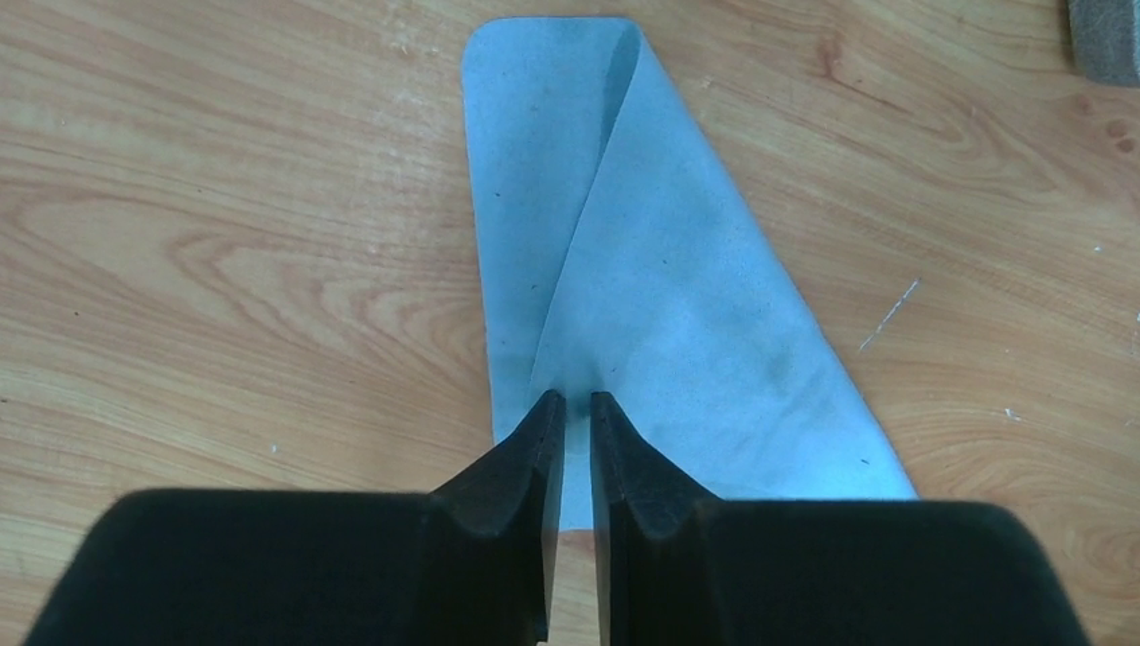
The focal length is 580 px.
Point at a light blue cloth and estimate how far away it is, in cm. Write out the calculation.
Position in the image: (643, 303)
Endpoints: (490, 386), (755, 227)
Size in pixels = √((755 − 490)² + (386 − 227)²) = 309 px
Actual size ≈ 7.5 cm
Distance = focal length × actual size / size in pixels = 580 × 7.5 / 309 = 14.1 cm
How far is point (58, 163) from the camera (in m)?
0.12
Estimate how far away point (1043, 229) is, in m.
0.14
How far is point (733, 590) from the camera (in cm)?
3.1
